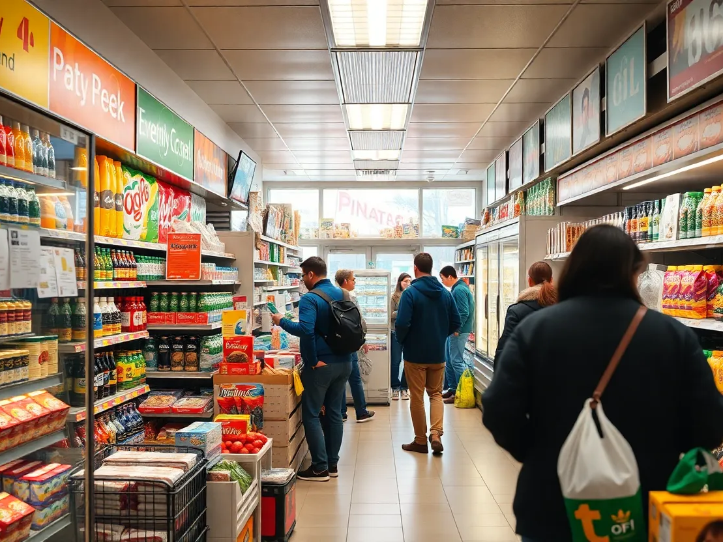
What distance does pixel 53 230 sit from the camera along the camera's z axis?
2236 millimetres

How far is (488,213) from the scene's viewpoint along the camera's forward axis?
10312 millimetres

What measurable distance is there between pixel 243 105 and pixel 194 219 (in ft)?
4.62

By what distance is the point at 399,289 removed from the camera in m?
8.99

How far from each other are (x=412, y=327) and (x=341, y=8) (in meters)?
3.04

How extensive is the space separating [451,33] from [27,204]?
11.6ft

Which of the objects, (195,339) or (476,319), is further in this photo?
(476,319)

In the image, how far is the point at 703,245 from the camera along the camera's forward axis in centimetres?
339

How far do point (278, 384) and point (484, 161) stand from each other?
688 centimetres

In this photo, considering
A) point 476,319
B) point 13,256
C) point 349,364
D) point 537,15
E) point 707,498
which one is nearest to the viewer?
point 707,498

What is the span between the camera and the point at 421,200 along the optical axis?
12924mm

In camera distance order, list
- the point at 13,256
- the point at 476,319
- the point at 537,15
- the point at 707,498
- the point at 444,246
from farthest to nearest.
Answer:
the point at 444,246 → the point at 476,319 → the point at 537,15 → the point at 13,256 → the point at 707,498

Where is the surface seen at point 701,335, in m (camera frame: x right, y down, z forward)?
(2.29, 0.43, 4.07)

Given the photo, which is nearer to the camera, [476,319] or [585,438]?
[585,438]

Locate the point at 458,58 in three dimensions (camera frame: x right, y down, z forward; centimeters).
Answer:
(85, -186, 531)

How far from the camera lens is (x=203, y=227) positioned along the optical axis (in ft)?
18.0

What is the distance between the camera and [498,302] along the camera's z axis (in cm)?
752

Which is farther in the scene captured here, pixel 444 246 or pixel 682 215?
pixel 444 246

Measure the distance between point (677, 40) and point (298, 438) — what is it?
4029 mm

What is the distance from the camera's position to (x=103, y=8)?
4.20 metres

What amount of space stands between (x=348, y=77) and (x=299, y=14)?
1.03 metres

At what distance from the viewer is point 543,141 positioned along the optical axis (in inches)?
279

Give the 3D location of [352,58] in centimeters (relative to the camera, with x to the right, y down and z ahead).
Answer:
(-7, -170, 485)
